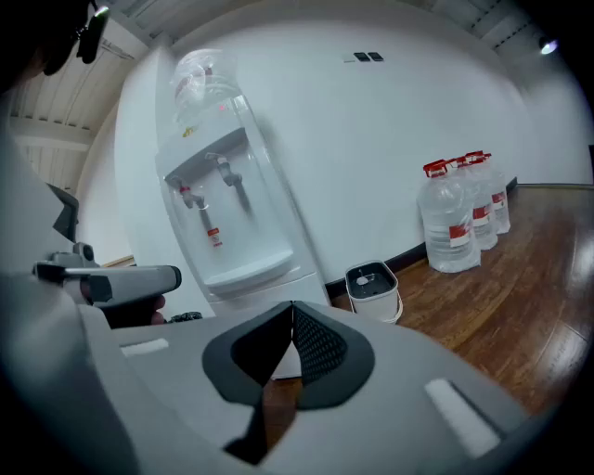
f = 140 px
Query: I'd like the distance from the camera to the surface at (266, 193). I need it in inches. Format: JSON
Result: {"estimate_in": 11.1}
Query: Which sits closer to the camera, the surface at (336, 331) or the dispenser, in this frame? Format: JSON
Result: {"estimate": "surface at (336, 331)"}
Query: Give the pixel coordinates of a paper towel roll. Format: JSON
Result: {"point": null}
